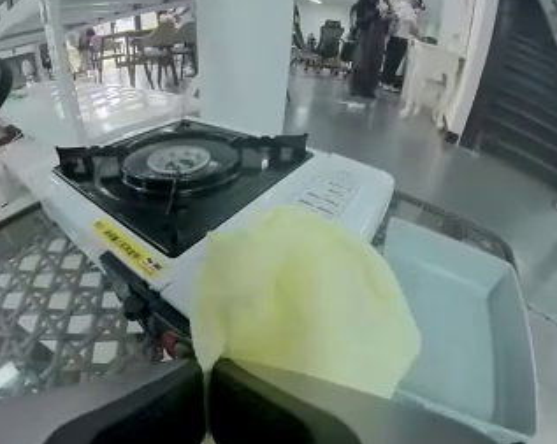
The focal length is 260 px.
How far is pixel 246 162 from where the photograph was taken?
0.276 m

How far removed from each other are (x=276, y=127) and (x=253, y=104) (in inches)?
6.41

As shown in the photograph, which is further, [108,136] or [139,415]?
[108,136]

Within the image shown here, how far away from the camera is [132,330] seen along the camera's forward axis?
20.6 cm

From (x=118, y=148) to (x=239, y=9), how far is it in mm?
691

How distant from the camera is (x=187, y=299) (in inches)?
5.40

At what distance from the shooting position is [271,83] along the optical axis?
887 mm

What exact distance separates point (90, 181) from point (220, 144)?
154 millimetres

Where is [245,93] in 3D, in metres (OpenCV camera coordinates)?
(-0.097, -0.425, 0.832)

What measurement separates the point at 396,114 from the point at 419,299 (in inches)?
117.56

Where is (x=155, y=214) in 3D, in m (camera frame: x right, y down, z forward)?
(-0.094, -0.006, 0.189)

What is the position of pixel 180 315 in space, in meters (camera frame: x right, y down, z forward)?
(-0.053, 0.052, 0.135)

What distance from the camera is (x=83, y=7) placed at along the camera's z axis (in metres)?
0.630

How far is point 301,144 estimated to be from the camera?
0.988ft

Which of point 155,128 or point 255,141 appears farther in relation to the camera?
point 155,128

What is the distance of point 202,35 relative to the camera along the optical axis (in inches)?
28.54

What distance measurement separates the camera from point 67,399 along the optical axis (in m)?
0.050

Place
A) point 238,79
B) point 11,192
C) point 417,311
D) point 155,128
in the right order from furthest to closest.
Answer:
point 11,192
point 238,79
point 155,128
point 417,311

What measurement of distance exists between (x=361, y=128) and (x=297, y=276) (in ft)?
8.153

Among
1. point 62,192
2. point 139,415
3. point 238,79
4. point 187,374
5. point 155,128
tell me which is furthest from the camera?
point 238,79

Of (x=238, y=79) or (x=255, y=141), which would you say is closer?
(x=255, y=141)

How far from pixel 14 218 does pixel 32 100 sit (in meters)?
1.409

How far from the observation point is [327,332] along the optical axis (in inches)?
4.60
